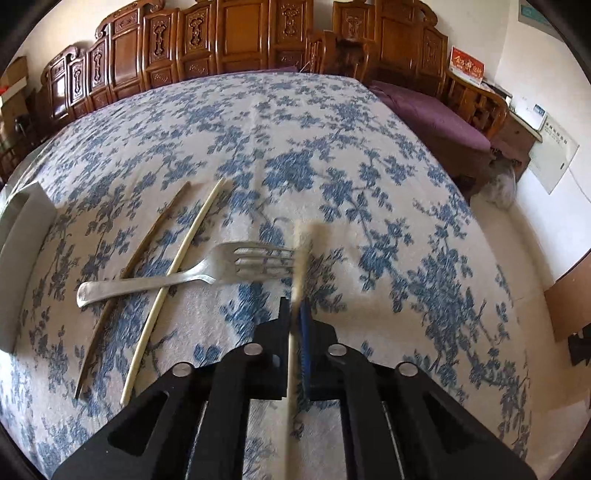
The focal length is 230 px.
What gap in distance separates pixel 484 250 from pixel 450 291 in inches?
3.04

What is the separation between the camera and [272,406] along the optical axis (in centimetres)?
9.9

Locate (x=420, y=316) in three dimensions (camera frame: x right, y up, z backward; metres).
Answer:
(0.084, -0.045, -0.130)

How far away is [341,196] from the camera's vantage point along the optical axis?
189 millimetres

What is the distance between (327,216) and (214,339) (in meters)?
0.119

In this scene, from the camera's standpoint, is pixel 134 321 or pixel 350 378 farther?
pixel 134 321

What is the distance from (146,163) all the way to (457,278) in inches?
13.31

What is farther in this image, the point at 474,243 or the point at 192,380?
the point at 474,243

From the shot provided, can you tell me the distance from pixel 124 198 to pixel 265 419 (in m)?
0.228

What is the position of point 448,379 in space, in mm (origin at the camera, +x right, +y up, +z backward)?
(100, -85, -104)

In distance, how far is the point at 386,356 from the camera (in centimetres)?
11.6

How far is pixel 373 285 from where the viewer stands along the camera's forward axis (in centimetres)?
14.3

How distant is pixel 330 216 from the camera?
17.5 cm

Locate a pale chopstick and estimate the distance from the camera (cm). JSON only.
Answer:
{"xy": [300, 259], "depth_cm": 14.9}

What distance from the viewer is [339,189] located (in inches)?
7.64

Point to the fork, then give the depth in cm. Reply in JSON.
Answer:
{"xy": [191, 273], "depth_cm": 13.7}

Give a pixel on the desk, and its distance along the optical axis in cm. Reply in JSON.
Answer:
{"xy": [332, 129], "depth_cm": 26.2}

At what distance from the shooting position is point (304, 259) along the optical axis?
0.149 m

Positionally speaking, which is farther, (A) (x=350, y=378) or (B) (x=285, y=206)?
(B) (x=285, y=206)

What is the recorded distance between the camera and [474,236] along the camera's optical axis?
175 millimetres
